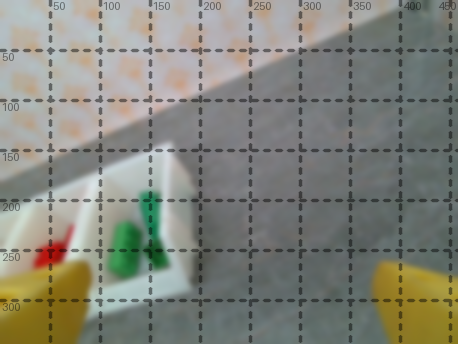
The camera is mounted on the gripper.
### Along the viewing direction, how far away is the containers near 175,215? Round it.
31 centimeters

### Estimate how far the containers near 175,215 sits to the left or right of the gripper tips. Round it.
Left: 6 centimeters

